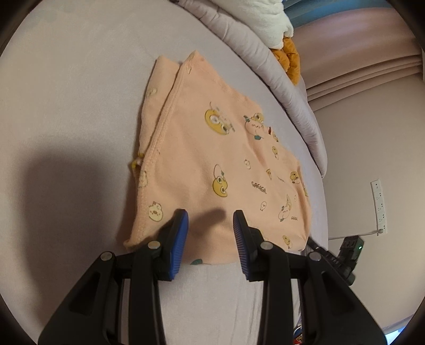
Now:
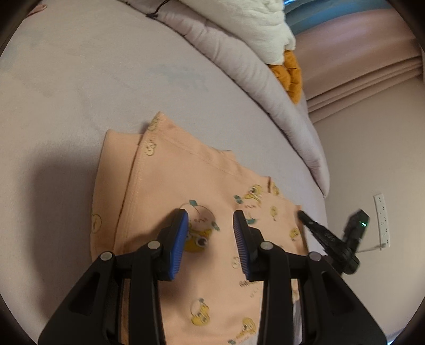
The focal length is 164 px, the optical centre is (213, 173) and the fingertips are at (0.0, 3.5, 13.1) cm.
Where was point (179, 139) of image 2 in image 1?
[206, 69]
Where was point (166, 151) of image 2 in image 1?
[198, 74]
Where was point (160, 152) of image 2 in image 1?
[193, 73]
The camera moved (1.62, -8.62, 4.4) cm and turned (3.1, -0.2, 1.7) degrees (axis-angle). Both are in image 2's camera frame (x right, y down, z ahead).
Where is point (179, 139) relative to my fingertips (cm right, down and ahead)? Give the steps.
Match in image 1: (206, 69)
Lens distortion: too large to triangulate
Estimated depth ≈ 14.3 cm
Right of the camera = (x − centre x) × depth ÷ focal length = (179 − 213) × 14.3 ÷ 164 = -3.0 cm
Down from the camera = (y − centre y) × depth ÷ focal length = (139 − 173) × 14.3 ÷ 164 = -3.0 cm
Offset = (right, down, depth) − fingertips = (-3.0, -3.0, 14.3) − (0.0, 3.5, 13.1) = (-3.0, -6.5, 1.2) cm
Between the fingers? no
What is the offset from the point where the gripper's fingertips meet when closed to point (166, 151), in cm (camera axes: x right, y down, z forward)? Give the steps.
Match in image 1: (198, 74)
Lens distortion: too large to triangulate
Estimated depth ≈ 13.1 cm
Right of the camera = (x − centre x) × depth ÷ focal length = (166 − 213) × 13.1 ÷ 164 = -3.8 cm
Down from the camera = (y − centre y) × depth ÷ focal length = (151 − 173) × 13.1 ÷ 164 = -1.8 cm
Offset = (right, down, depth) − fingertips = (-3.8, -1.8, 13.1) − (0.0, 3.5, 13.1) = (-3.8, -5.3, 0.0) cm
Between the fingers? no
